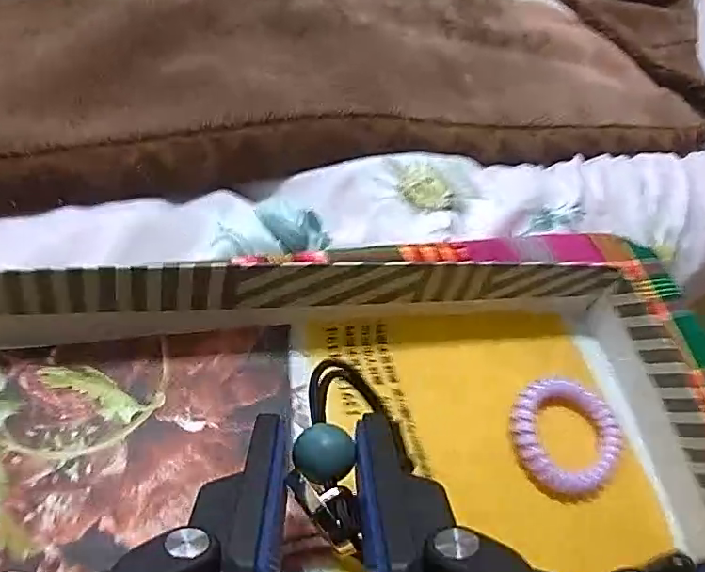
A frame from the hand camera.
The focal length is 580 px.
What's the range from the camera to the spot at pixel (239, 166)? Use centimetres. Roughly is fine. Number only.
33
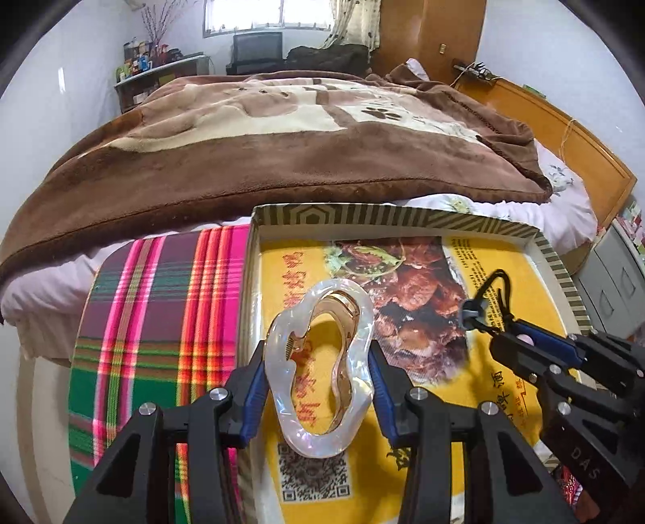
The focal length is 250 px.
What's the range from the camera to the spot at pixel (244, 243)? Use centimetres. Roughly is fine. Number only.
20
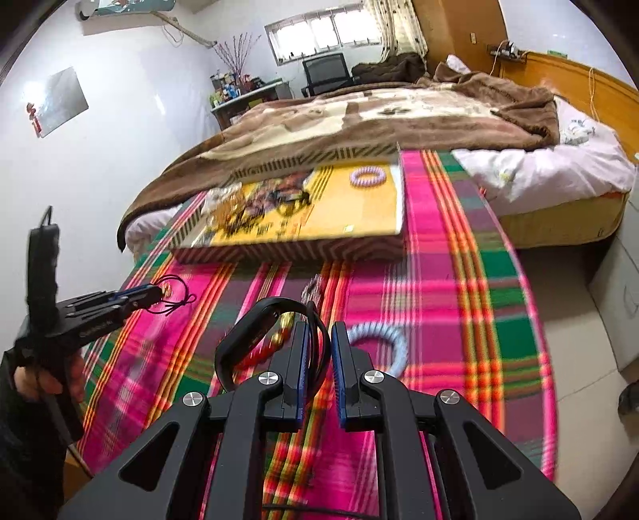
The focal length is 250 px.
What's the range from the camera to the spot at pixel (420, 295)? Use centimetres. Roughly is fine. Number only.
20
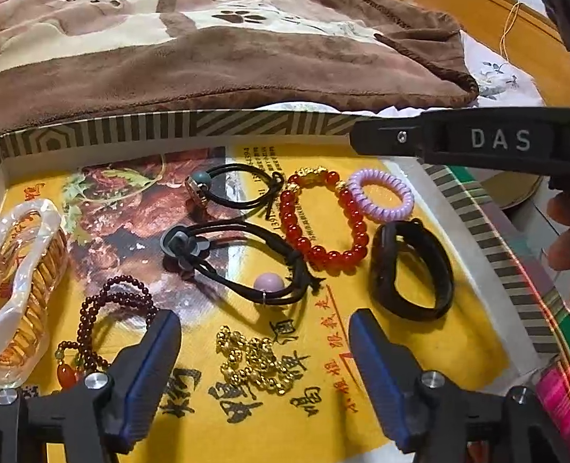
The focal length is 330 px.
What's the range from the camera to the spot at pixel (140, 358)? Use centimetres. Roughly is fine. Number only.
9
